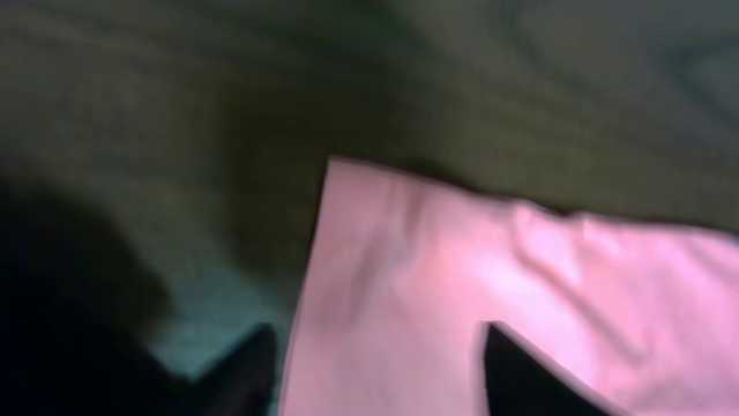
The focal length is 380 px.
Must the jaws be moved left so they line up with the pink fabric at (440, 259)? Yes or no? No
How far does the arm still need to advance before the fingertips are even with the pink fabric at (440, 259)? It's 8.4 cm.
